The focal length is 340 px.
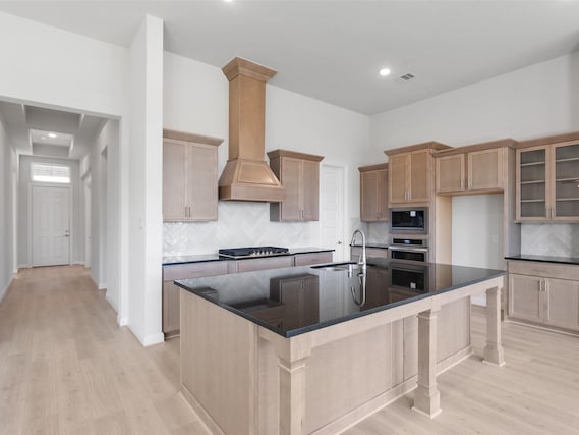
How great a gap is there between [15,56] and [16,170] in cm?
570

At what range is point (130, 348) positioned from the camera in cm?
334

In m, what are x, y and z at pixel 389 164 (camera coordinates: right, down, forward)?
(1.61, -0.85, 5.34)

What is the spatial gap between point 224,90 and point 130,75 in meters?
1.19

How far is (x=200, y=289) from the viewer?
207 centimetres

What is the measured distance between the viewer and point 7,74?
3.42 m

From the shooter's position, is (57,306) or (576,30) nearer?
(576,30)

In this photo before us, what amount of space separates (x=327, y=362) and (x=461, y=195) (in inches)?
147

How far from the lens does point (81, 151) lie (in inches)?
333

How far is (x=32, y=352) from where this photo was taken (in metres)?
3.24

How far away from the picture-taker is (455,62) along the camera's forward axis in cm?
432

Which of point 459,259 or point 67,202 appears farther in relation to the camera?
point 67,202

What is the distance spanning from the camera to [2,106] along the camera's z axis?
5.01 meters

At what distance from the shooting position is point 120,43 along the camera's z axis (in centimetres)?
396

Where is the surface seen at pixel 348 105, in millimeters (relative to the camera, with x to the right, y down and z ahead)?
(1073, -2025, 6037)

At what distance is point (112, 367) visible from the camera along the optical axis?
9.62 ft

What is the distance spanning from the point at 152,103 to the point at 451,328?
141 inches

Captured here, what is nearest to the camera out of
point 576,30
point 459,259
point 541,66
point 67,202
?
point 576,30

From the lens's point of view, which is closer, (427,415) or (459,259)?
(427,415)

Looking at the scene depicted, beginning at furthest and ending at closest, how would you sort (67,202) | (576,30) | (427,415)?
(67,202) → (576,30) → (427,415)

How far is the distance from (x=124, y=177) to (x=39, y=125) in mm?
3423

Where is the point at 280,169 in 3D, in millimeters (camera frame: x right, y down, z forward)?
(-128, -698, 4903)

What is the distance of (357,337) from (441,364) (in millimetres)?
1110
